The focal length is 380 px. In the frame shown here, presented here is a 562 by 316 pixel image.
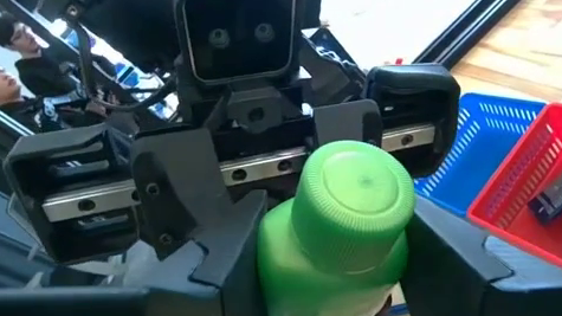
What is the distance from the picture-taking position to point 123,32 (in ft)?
0.640

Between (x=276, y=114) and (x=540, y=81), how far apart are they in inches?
18.92

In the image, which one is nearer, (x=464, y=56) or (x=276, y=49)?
(x=276, y=49)

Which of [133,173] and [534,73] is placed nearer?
[133,173]

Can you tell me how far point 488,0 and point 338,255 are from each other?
724mm

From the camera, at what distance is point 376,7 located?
10.367ft

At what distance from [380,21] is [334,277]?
10.517 feet

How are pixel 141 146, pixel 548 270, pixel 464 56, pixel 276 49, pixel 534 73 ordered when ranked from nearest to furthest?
pixel 548 270
pixel 141 146
pixel 276 49
pixel 534 73
pixel 464 56

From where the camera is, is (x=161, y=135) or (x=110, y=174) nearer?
(x=161, y=135)

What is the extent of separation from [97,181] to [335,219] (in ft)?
0.375

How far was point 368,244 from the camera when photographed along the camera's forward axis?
7.9 centimetres

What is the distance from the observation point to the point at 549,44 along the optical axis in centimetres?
51.3

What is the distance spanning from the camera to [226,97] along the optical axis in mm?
159

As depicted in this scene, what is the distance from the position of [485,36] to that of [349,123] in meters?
0.588

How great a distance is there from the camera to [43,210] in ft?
0.481

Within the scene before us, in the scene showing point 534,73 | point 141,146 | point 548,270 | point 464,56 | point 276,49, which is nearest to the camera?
point 548,270

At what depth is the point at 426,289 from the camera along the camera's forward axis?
0.080 meters

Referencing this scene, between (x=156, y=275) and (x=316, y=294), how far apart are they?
0.037 metres

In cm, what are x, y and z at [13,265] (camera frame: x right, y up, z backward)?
(-171.6, -69.1, -256.4)

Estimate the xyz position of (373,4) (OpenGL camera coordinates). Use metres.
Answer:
(0.791, 1.315, -3.214)

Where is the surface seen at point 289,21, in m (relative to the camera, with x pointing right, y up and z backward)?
(0.003, 0.053, -0.150)

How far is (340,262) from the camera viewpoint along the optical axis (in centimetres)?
8.2

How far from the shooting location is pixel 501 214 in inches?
15.34
